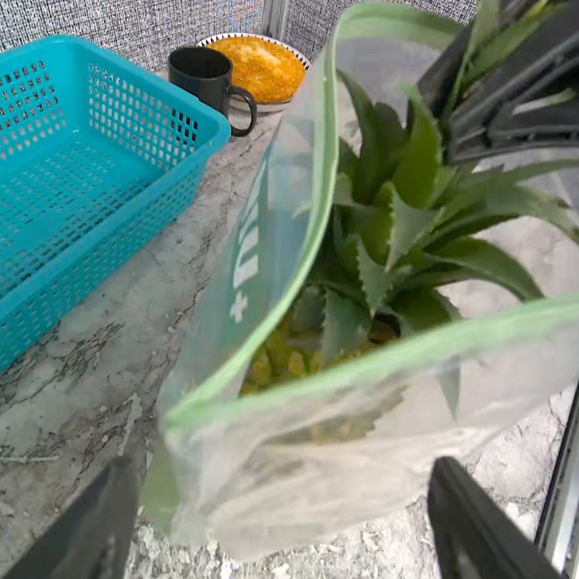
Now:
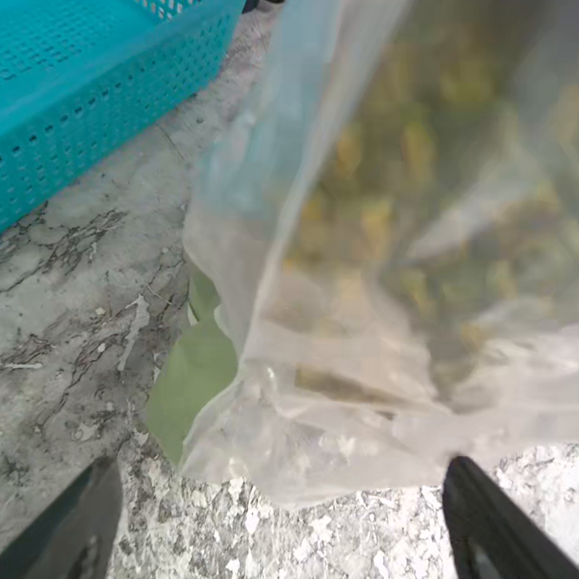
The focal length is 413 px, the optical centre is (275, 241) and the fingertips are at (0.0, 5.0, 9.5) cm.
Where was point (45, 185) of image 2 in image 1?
[59, 310]
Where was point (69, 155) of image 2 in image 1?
[79, 285]
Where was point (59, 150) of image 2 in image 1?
[73, 284]
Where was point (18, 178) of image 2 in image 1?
[42, 310]
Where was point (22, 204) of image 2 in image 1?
[42, 328]
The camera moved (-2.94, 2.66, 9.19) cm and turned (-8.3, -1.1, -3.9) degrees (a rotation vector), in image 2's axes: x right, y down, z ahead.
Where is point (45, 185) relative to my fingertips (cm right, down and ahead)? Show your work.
Match in image 1: (59, 310)
Lens distortion: small, but non-square pixels can throw off triangulation
Estimated depth ≈ 28.0 cm
Right of the camera ≈ -15.7 cm
Down from the camera ≈ -3.6 cm
Offset = (right, down, depth) - fingertips = (-15.7, -3.6, 28.0) - (0.0, 5.0, 9.5) = (-15.7, -8.6, 18.5) cm
Between the fingers? no
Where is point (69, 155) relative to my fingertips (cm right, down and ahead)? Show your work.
Match in image 1: (79, 285)
Lens distortion: small, but non-square pixels can throw off triangulation
Estimated depth ≈ 27.5 cm
Right of the camera ≈ -13.8 cm
Down from the camera ≈ -5.4 cm
Offset = (right, down, depth) - fingertips = (-13.8, -5.4, 27.5) - (0.0, 5.0, 9.5) = (-13.8, -10.4, 18.0) cm
Between the fingers? no
